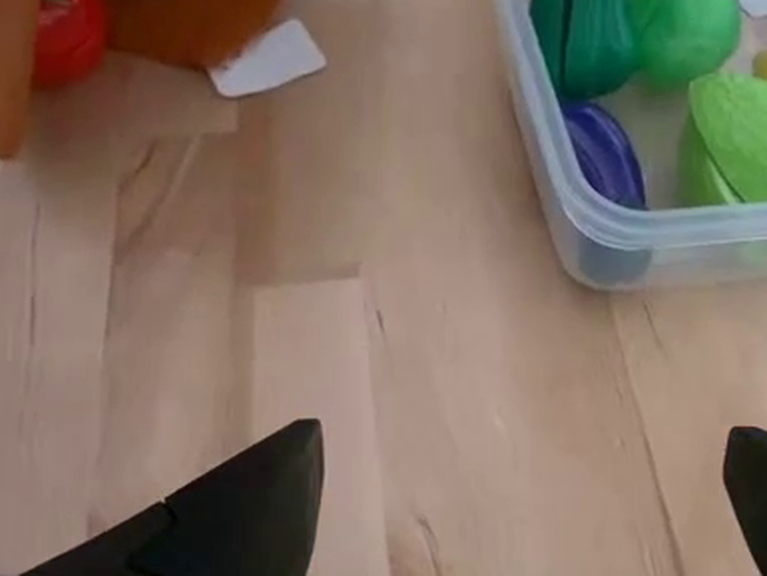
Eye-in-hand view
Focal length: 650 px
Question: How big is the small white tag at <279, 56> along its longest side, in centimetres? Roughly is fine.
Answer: That's around 5 cm.

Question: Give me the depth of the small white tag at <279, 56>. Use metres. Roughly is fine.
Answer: About 0.29 m.

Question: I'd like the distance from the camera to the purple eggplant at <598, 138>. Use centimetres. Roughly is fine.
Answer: I'd estimate 24 cm.

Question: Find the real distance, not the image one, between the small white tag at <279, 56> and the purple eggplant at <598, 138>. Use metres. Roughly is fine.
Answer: That's roughly 0.15 m.

